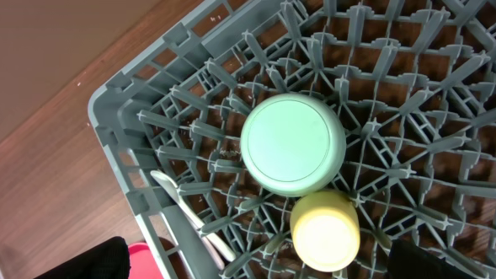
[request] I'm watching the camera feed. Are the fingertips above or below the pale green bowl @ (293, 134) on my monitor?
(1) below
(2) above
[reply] (1)
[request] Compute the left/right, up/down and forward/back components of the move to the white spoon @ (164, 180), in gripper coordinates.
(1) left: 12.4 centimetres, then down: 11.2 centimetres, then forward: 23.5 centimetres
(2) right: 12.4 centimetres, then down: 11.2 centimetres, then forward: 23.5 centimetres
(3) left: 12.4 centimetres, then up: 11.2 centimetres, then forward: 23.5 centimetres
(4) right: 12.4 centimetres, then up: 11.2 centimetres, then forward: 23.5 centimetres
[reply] (1)
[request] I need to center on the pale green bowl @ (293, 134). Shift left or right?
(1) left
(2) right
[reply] (2)
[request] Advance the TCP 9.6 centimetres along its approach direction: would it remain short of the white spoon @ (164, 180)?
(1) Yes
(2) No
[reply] (1)
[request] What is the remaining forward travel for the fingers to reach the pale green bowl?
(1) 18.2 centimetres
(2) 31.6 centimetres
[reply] (1)
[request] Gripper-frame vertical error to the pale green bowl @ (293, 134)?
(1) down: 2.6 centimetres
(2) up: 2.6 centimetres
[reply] (1)
